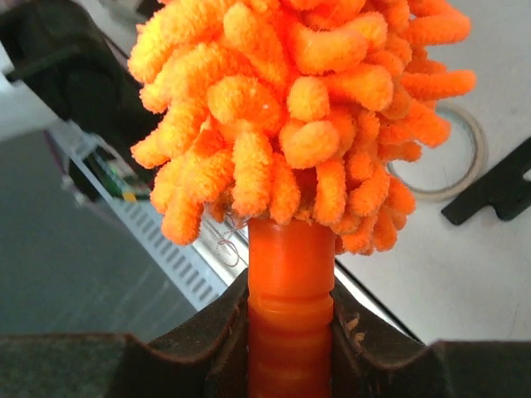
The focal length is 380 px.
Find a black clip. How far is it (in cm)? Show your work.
Position in the image: (498, 181)
Edge pixels: (488, 171), (521, 212)
Size in the image = √((521 - 488)² + (212 - 171)²) = 53 px
True size ≈ 4.4 cm
Distance = focal length × true size / size in the image = 380 × 4.4 / 53 = 31.5 cm
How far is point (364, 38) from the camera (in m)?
0.083
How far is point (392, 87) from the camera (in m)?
0.087
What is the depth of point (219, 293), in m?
0.375
